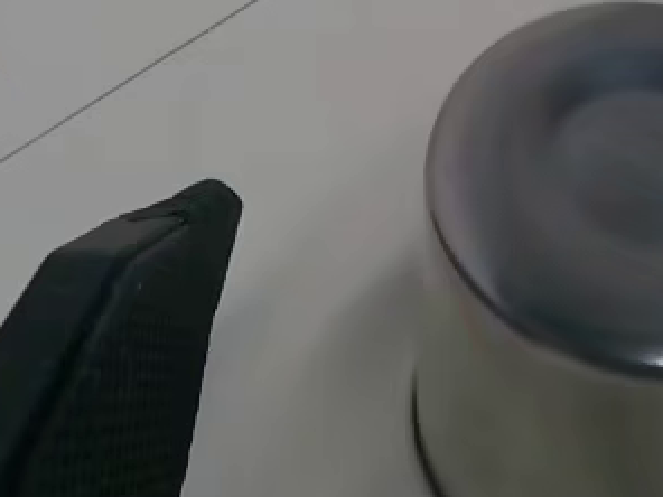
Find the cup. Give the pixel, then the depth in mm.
(x=639, y=292), 77 millimetres
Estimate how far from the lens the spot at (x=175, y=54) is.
approx. 198 millimetres
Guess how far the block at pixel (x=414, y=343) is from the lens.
I'd need a view that shows the block, and this one doesn't.
